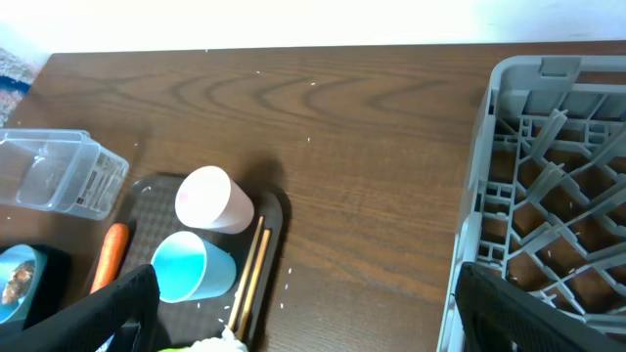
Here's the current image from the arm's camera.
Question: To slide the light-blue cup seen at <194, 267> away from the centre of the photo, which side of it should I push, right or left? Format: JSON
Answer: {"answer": "right"}

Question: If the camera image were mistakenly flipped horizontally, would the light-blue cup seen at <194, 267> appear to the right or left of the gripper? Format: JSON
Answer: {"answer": "right"}

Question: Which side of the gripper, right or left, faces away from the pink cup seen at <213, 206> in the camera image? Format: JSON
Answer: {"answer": "right"}

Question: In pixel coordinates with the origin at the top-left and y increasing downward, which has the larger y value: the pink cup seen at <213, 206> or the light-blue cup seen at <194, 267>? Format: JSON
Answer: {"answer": "the light-blue cup"}

